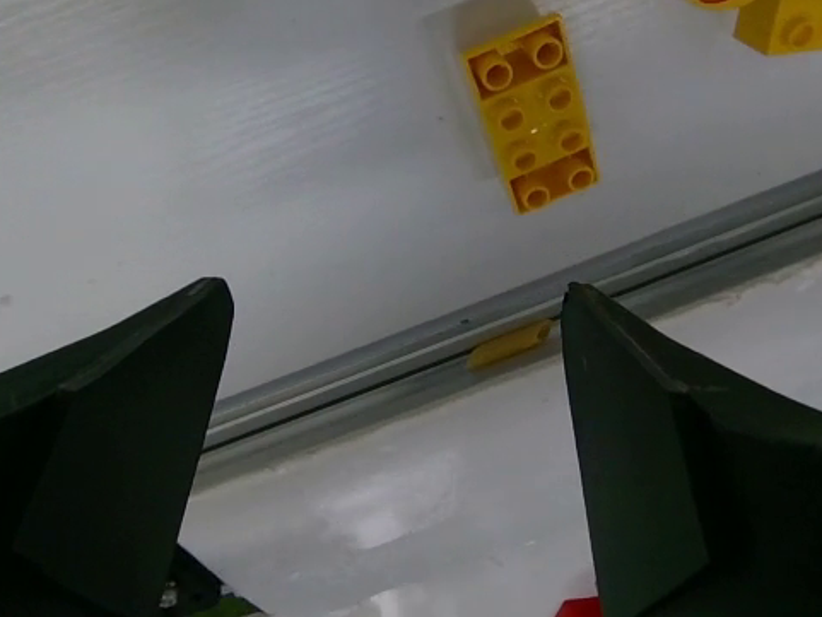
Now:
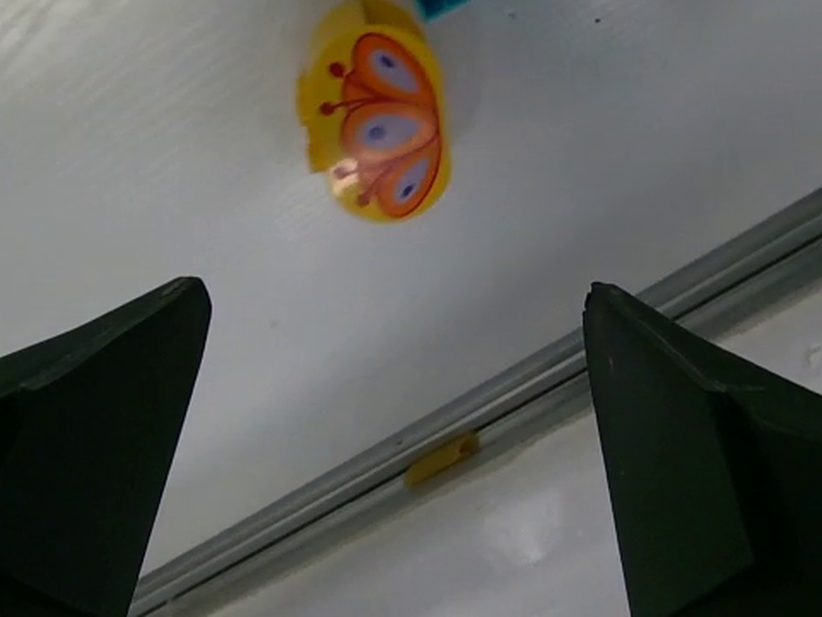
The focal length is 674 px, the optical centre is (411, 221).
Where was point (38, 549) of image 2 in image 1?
on the gripper
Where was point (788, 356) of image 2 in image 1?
out of view
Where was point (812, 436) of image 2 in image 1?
on the gripper
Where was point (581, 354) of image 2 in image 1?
[709, 240]
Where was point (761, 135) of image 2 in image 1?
out of view
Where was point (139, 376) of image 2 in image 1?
on the gripper
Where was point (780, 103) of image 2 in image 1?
out of view
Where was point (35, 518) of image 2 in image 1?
on the gripper
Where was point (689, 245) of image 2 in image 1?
out of view
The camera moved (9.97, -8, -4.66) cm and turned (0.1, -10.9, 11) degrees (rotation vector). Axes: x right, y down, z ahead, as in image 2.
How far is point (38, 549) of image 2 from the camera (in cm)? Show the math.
Match in image 1: it moves with the camera, so can't triangulate
Depth ≈ 8.7 cm
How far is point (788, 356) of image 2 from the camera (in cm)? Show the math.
Match in image 1: out of view, so can't triangulate
Depth ≈ 30.8 cm
